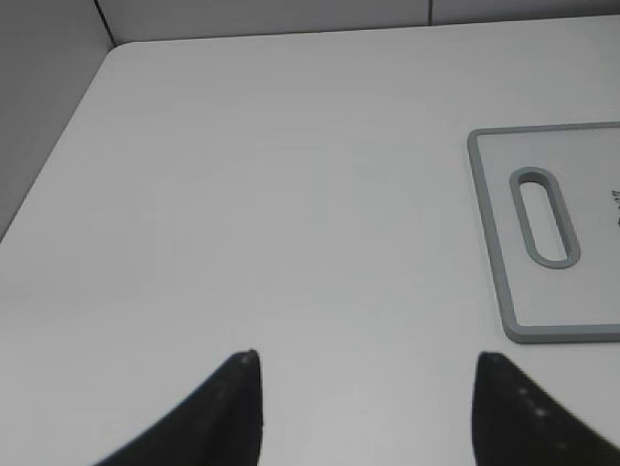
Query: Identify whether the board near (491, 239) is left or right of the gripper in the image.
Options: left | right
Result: right
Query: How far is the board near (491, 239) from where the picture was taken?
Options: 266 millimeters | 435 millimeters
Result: 435 millimeters
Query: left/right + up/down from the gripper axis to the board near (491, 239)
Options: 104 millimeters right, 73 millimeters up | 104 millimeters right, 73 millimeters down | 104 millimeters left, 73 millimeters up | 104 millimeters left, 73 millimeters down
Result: 104 millimeters right, 73 millimeters down
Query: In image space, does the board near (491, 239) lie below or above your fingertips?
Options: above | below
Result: above
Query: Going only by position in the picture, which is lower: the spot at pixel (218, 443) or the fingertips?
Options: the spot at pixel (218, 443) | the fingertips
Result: the spot at pixel (218, 443)
